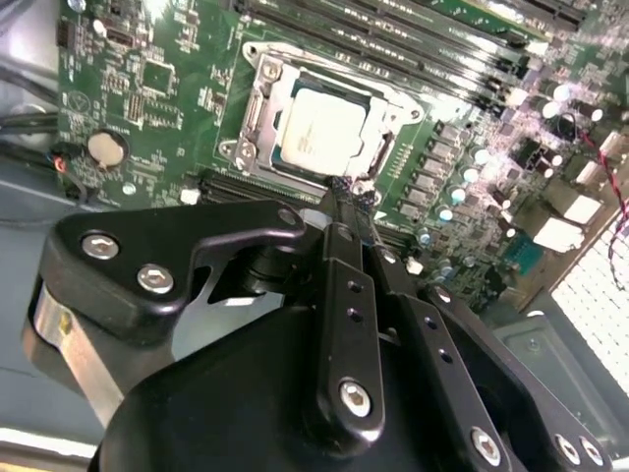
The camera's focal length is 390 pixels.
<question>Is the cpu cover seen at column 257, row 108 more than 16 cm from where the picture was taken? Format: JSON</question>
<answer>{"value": true}</answer>
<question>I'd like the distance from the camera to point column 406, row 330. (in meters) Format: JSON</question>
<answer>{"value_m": 0.090}</answer>
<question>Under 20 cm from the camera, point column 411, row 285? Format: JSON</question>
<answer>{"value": true}</answer>
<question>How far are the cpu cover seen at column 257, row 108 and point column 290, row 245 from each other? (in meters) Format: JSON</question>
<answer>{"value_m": 0.126}</answer>
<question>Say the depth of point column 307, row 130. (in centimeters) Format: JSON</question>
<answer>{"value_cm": 21.4}</answer>
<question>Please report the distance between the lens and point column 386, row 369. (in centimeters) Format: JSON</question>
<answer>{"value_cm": 8.2}</answer>
